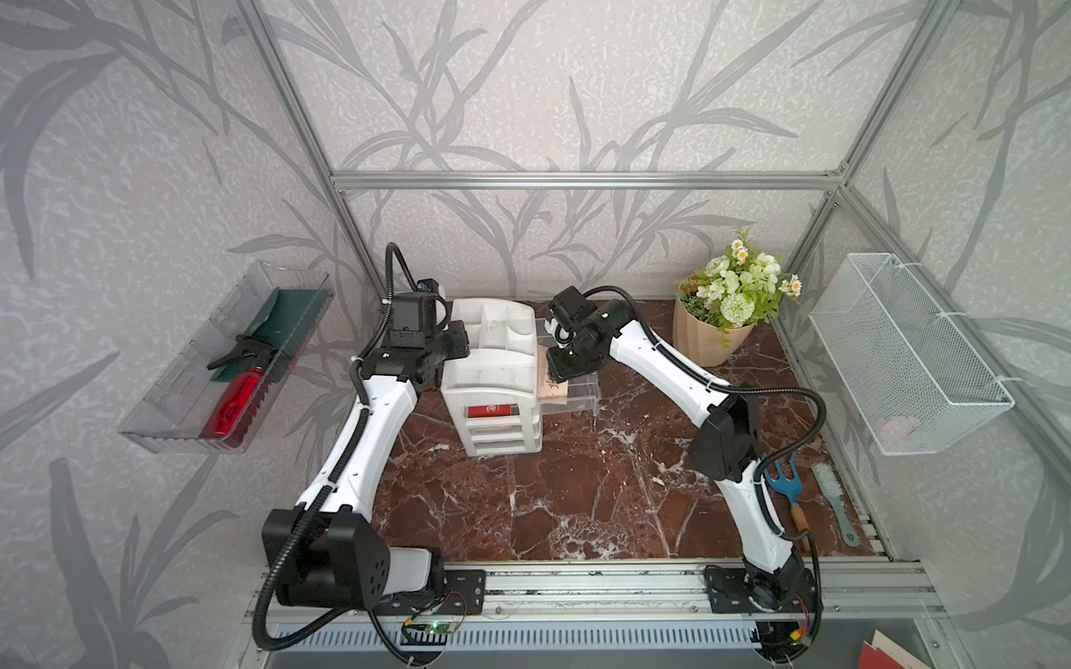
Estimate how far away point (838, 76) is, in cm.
81.5
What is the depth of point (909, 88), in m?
0.795
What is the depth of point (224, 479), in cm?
69.6
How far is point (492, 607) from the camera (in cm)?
73.7
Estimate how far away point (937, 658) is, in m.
0.694
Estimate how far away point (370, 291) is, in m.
1.188
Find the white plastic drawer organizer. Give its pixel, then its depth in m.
(491, 392), 0.742 m
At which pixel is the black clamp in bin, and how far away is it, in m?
(263, 352), 0.668 m
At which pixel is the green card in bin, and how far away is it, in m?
(282, 324), 0.749 m
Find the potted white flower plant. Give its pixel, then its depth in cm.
(736, 290), 84.8 cm
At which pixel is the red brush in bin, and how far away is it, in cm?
(232, 418), 57.5 cm
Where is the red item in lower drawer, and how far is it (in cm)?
(482, 411), 90.5 cm
